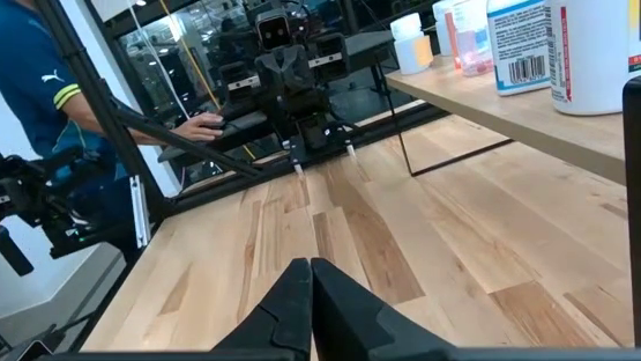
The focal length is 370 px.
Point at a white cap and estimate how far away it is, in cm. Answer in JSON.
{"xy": [405, 27], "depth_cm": 41.5}
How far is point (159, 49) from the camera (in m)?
3.581
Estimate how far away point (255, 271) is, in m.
0.464
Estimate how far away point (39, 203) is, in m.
0.771
